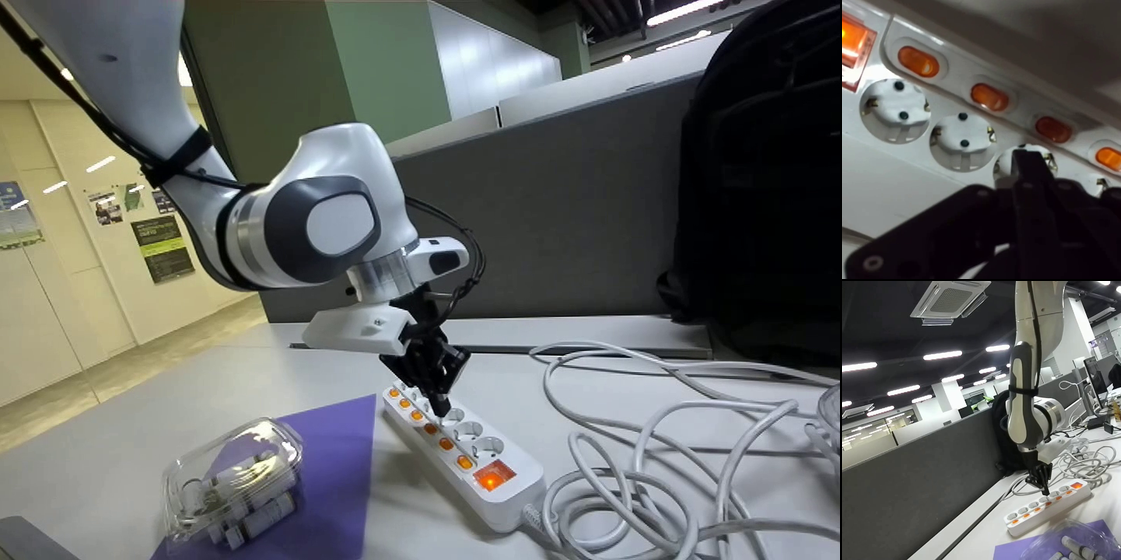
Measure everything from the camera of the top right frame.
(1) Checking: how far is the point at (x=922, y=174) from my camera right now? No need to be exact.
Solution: 24 cm from the camera.
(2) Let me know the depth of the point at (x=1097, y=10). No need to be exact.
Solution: That's 19 cm.
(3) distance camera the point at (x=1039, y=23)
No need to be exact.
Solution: 19 cm, roughly.
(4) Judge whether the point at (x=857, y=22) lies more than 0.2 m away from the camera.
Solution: No
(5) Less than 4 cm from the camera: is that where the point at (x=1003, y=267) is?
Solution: No
